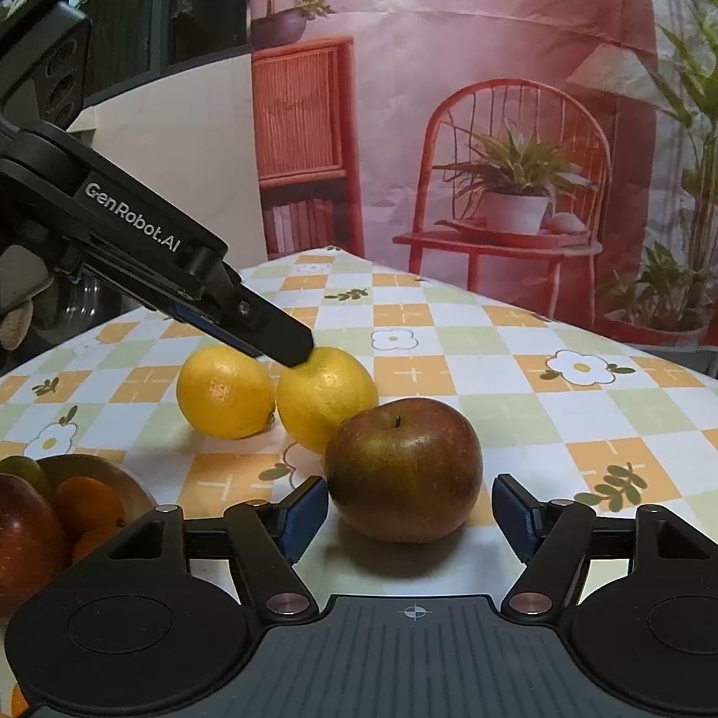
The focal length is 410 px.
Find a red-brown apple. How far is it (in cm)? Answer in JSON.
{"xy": [402, 464], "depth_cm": 14.5}
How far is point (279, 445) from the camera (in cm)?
23.1
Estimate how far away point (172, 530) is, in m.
0.073
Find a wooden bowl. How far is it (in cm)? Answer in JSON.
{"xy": [115, 471], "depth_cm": 16.8}
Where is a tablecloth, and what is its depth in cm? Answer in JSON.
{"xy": [595, 419], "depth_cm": 25.0}
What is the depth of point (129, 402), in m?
0.268
